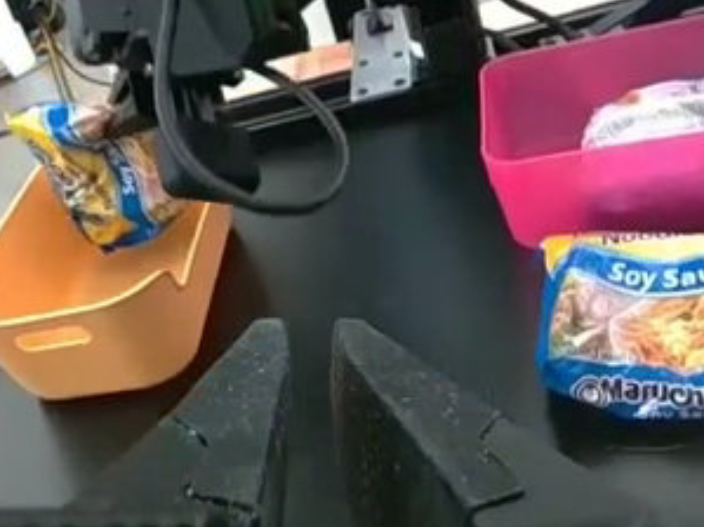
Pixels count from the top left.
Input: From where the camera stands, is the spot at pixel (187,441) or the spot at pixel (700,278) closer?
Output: spot at pixel (187,441)
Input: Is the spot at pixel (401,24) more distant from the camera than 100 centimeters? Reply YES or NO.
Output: NO
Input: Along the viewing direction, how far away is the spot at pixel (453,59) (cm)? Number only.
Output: 60
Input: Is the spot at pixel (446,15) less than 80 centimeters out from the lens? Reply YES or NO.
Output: YES
